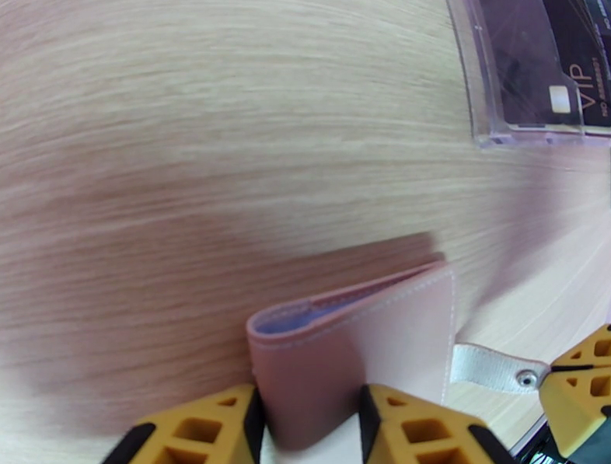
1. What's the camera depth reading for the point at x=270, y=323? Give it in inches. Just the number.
3
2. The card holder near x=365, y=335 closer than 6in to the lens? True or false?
True.
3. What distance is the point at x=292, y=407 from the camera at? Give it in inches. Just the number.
3
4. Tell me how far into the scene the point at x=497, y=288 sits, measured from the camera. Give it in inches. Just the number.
5
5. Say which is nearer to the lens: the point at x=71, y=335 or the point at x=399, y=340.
point at x=71, y=335
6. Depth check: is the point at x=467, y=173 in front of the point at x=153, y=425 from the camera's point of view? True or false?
False.
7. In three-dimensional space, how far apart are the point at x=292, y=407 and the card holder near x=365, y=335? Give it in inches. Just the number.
1
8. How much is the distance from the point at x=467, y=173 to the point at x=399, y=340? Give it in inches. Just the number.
3
